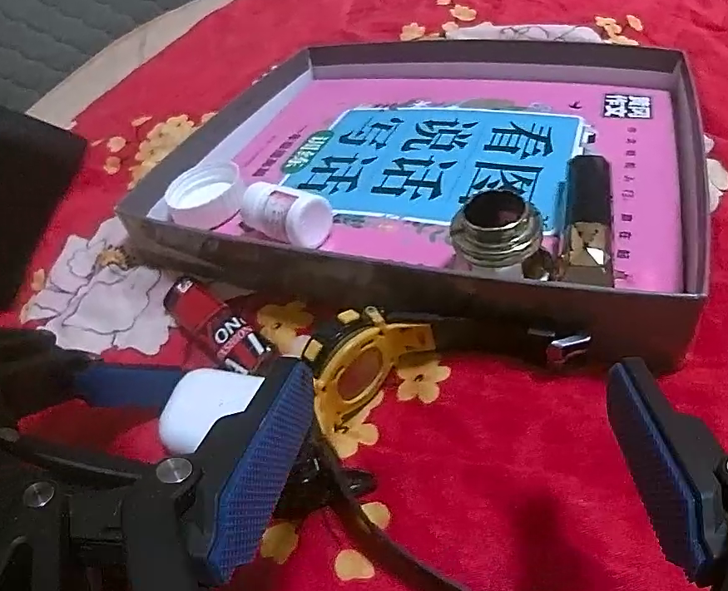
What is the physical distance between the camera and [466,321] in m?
0.188

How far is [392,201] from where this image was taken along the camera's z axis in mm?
267

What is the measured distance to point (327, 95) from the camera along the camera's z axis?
0.384 m

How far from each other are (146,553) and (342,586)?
4.15 inches

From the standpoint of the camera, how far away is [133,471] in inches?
4.93

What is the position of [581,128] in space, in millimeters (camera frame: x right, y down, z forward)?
(127, -99, 274)

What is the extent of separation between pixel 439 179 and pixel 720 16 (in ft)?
1.181

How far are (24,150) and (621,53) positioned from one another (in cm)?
34.1

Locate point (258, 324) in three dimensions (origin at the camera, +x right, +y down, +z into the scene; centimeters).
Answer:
(-5.1, 1.5, 24.5)

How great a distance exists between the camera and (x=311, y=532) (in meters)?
0.167

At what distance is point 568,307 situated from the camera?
0.545 feet

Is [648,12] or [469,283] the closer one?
[469,283]

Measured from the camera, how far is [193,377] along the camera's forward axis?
0.704ft

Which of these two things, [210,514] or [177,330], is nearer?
[210,514]

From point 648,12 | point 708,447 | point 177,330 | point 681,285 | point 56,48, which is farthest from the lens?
point 56,48

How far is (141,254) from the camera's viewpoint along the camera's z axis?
296 millimetres

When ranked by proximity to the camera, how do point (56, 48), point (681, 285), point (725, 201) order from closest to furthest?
point (681, 285) < point (725, 201) < point (56, 48)

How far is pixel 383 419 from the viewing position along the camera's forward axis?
19.4cm

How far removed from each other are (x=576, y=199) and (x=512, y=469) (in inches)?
4.56

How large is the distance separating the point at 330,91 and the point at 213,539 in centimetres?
37.4

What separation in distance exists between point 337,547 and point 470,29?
386mm

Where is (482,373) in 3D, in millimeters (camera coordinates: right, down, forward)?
(45, 31, 192)

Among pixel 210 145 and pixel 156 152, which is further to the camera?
pixel 156 152
